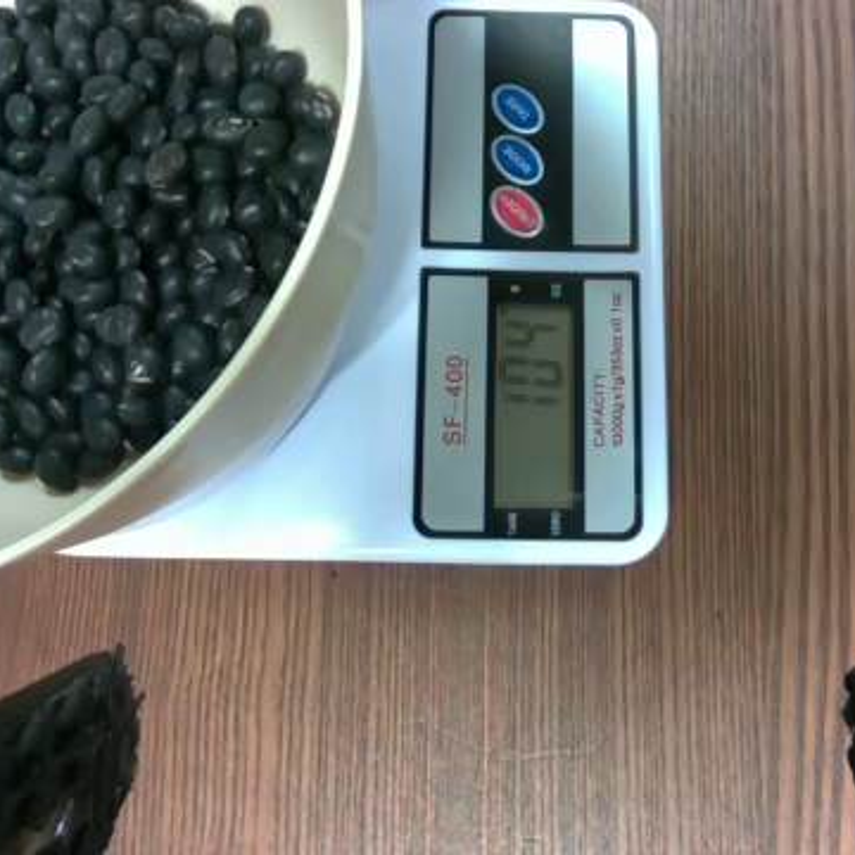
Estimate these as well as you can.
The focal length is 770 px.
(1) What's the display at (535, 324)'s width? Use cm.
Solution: 2.0 cm.
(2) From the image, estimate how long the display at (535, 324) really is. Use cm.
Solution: 5.2 cm.
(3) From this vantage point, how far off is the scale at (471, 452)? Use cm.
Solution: 19.1 cm.
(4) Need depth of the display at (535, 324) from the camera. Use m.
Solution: 0.196 m.
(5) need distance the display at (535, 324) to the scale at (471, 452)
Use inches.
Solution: 1.4 in.
